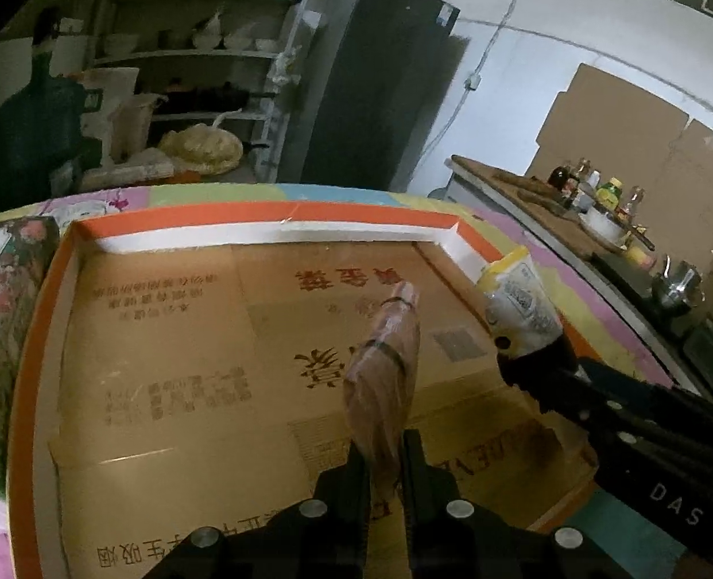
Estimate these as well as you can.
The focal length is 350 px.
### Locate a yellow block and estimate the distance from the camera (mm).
Yellow block not found

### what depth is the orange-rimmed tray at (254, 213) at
223 millimeters

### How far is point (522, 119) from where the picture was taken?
1438 millimeters

